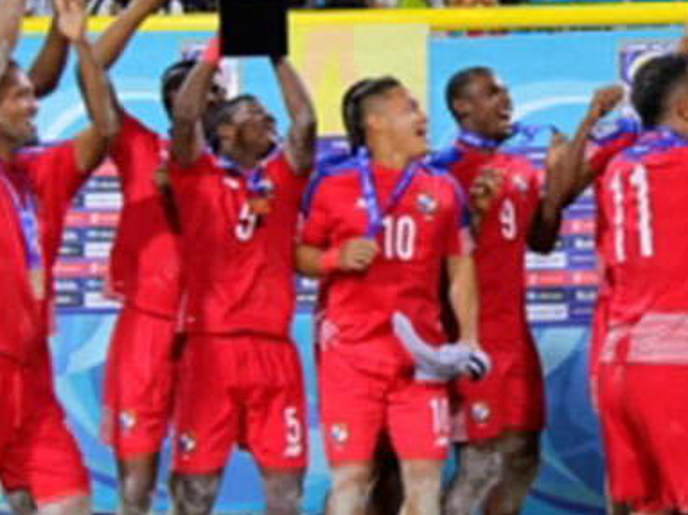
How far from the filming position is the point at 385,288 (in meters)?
6.31

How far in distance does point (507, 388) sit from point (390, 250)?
0.90m

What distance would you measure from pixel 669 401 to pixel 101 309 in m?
4.08

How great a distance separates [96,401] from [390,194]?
2.83 m

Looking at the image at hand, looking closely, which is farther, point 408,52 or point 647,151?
point 408,52

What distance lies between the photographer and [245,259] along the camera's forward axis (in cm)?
628

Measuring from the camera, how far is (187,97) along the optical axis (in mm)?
6072

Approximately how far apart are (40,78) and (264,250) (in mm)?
1044

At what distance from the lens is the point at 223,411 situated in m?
6.21

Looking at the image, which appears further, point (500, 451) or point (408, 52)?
point (408, 52)

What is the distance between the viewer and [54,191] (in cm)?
575

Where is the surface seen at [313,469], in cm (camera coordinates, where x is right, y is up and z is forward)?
(-15, -106, 840)

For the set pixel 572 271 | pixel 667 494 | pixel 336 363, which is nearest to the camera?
pixel 667 494

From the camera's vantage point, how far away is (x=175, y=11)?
1387 centimetres

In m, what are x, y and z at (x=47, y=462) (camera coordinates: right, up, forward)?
(-0.94, -0.65, 5.40)

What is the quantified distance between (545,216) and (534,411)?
81cm

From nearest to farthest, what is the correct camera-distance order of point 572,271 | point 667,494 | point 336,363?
point 667,494, point 336,363, point 572,271

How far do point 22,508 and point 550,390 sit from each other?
2.96 meters

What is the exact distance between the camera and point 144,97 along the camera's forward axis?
28.4 feet

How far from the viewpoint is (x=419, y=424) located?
6.22 meters

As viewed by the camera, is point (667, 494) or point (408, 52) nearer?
point (667, 494)

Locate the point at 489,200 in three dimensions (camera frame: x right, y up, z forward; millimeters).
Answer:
(581, 230, 6712)

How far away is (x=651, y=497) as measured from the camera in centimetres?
543
